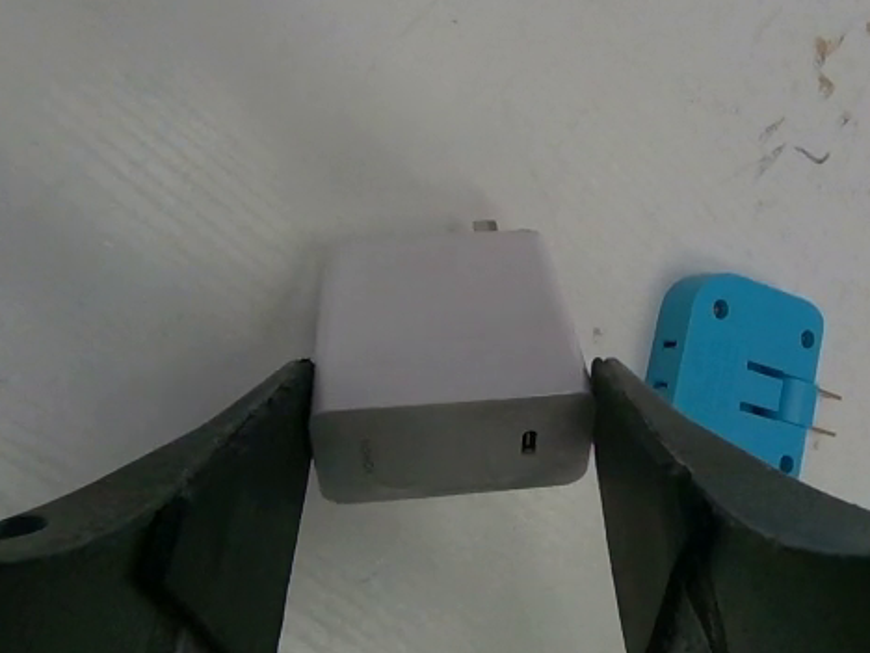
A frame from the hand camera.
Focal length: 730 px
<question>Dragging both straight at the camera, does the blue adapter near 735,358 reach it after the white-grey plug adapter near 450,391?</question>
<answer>Yes</answer>
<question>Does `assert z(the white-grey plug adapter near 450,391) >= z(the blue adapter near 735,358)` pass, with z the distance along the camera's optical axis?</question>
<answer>No</answer>
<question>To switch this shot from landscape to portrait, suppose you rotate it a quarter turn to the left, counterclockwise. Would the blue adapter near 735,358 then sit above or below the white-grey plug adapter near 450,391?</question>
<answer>Above</answer>
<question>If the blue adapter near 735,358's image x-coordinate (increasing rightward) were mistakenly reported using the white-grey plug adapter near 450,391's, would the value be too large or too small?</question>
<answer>Too small</answer>
